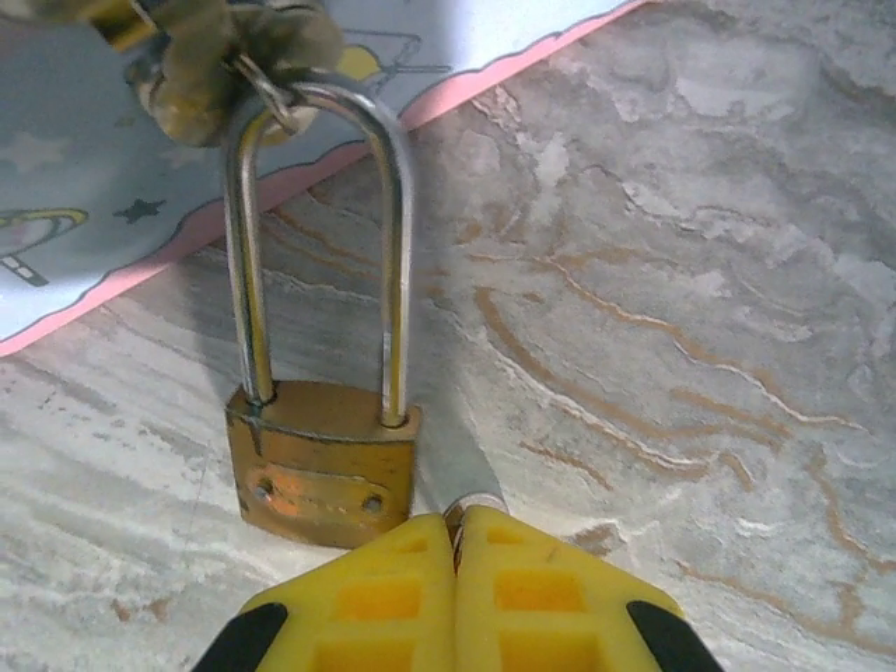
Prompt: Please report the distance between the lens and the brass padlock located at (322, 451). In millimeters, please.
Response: Depth: 81mm.

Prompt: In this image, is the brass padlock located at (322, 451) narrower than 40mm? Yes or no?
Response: yes

